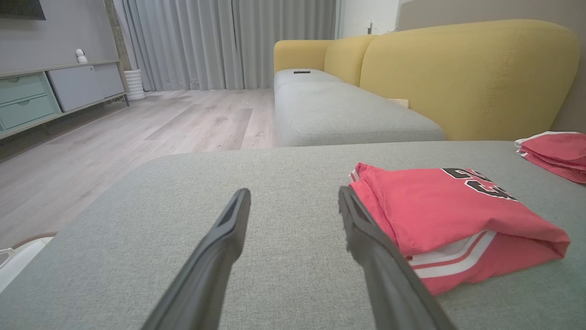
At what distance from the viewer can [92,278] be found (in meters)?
0.22

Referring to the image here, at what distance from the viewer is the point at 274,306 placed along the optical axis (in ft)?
0.65

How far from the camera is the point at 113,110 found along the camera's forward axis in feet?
7.89

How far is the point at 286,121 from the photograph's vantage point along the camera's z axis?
895 mm

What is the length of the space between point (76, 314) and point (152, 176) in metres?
0.26

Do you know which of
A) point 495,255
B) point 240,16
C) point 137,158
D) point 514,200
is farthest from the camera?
point 240,16

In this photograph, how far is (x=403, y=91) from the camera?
109.3 cm

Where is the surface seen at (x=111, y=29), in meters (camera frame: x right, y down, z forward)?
(-2.239, -1.796, 2.636)

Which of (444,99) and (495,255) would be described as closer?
(495,255)

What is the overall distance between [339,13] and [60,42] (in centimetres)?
325.6

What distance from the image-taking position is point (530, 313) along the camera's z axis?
188 mm

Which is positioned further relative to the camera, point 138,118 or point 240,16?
point 240,16

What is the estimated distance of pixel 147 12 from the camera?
306.8 cm

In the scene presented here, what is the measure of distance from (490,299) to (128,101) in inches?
132.62

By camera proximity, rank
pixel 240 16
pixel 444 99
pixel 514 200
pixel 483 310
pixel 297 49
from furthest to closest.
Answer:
pixel 240 16 → pixel 297 49 → pixel 444 99 → pixel 514 200 → pixel 483 310

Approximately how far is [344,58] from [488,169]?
187.5cm

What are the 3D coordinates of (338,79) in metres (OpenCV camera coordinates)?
(0.372, -0.764, 1.803)

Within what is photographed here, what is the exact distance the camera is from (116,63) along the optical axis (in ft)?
7.68

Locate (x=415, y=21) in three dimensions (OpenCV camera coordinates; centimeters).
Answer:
(83.4, -103.6, 147.4)

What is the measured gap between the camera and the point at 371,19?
2.12 metres

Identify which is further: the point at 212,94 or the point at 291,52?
the point at 212,94

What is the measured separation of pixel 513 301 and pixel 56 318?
1.389 feet

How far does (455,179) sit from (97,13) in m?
3.83
